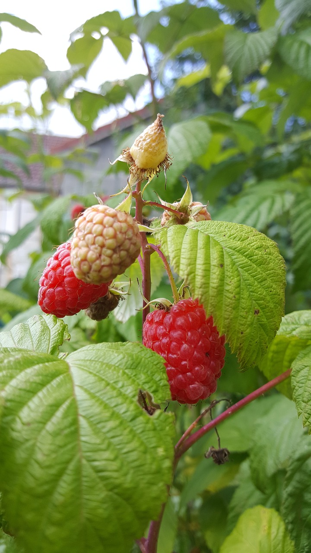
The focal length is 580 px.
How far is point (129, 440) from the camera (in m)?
0.111
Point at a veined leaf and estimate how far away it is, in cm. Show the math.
Pixel: (232, 281)
Edge pixels: (195, 223), (271, 341)
Size in the image = sqrt((271 - 195)^2 + (341 - 223)^2) = 140 px
Real size ≈ 3.1 cm
Depth = focal length * real size / size in the image = 580 * 3.1 / 140 = 12.8 cm
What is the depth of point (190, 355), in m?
0.136
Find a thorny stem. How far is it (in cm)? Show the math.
Pixel: (145, 253)
Edge pixels: (138, 181), (143, 324)
Size in the image = sqrt((143 - 138)^2 + (324 - 181)^2) = 143 px
Real size ≈ 3.6 cm
Depth = focal length * real size / size in the image = 580 * 3.6 / 143 = 14.6 cm
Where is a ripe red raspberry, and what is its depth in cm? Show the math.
Pixel: (187, 349)
Edge pixels: (172, 305), (204, 398)
Size in the image = sqrt((204 - 172)^2 + (398 - 305)^2) = 98 px
Real size ≈ 2.3 cm
Depth = focal length * real size / size in the image = 580 * 2.3 / 98 = 13.6 cm
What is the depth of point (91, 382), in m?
0.120
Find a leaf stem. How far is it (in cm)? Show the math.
Pixel: (226, 414)
Edge pixels: (175, 452), (290, 370)
Size in the image = sqrt((290 - 175)^2 + (452 - 370)^2) = 141 px
Real size ≈ 3.8 cm
Depth = focal length * real size / size in the image = 580 * 3.8 / 141 = 15.6 cm
